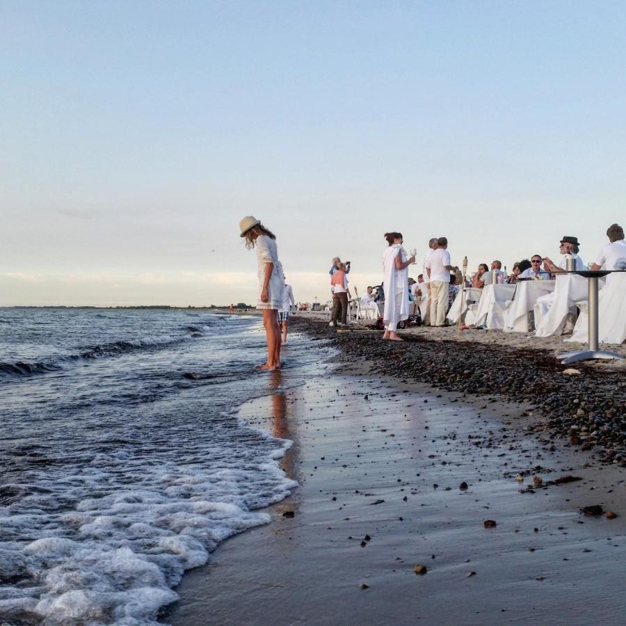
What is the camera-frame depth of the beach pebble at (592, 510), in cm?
234.0
